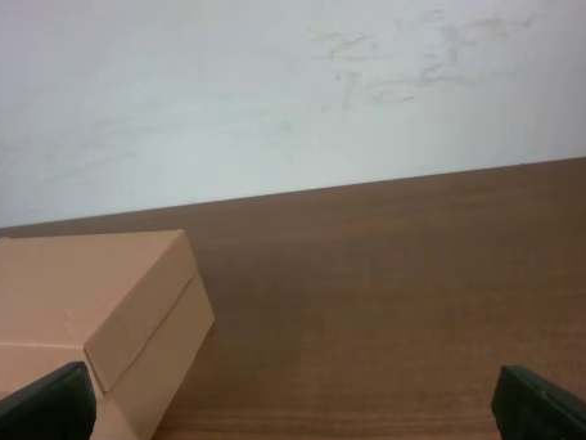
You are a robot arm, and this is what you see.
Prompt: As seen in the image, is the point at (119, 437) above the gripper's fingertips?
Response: no

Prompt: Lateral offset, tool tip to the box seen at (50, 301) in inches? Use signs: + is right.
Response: -6.7

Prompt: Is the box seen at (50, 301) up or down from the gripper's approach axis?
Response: down

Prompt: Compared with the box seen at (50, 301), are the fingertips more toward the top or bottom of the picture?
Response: bottom

